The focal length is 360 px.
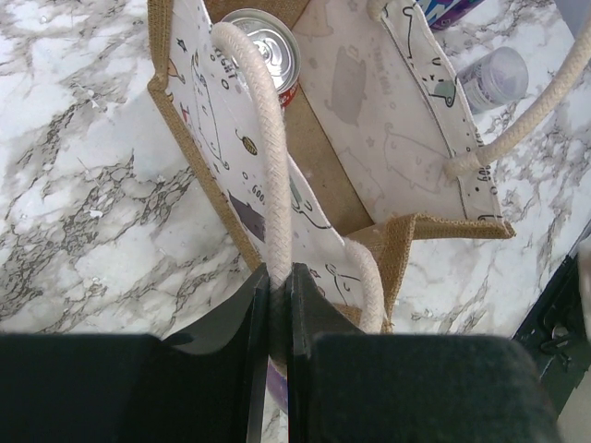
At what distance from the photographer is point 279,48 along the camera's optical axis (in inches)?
8.61

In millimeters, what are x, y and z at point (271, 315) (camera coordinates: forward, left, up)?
(98, 8, -24)

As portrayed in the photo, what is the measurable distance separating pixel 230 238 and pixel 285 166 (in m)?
0.200

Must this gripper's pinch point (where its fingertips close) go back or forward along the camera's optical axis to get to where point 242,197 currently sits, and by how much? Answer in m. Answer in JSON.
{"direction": "forward", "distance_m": 0.103}

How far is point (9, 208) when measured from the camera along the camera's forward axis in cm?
25.6

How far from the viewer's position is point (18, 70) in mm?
264

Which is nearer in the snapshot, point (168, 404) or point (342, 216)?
point (168, 404)

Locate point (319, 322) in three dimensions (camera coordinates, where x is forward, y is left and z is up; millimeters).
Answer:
(85, -5, -23)

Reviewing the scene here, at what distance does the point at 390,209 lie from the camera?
12.64 inches

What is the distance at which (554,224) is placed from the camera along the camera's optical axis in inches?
18.87

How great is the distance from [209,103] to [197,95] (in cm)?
1.9

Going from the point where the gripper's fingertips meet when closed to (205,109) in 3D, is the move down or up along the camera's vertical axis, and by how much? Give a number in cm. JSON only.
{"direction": "up", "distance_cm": 9.0}

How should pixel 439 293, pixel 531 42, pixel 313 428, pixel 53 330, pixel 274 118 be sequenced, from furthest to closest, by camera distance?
pixel 531 42
pixel 439 293
pixel 53 330
pixel 274 118
pixel 313 428

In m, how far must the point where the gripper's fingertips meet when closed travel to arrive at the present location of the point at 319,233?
0.045

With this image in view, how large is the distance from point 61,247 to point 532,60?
0.591 meters

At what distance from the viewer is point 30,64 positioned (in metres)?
0.267

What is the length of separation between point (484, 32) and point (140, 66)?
41.5 centimetres

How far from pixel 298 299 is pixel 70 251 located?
0.784ft

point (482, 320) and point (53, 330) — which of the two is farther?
point (482, 320)

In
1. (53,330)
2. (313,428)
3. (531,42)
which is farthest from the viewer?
(531,42)

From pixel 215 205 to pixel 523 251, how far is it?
1.266 ft

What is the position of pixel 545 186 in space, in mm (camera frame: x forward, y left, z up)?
(477, -328, 53)

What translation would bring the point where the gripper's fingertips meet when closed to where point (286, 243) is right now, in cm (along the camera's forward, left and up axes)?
(-2.3, -0.3, 1.3)

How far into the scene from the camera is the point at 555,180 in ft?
1.597

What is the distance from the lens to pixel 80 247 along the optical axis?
271 mm

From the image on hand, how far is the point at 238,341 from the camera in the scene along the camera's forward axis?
0.241 ft

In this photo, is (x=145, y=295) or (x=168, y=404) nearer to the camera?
(x=168, y=404)
